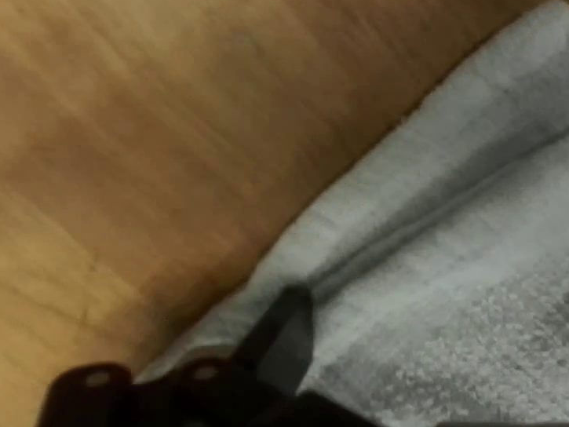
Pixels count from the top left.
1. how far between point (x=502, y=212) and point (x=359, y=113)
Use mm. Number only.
46
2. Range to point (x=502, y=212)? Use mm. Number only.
146
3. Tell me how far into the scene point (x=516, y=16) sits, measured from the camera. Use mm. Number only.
146
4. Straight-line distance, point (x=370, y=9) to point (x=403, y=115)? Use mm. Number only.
28
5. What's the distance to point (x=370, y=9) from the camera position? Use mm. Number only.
142
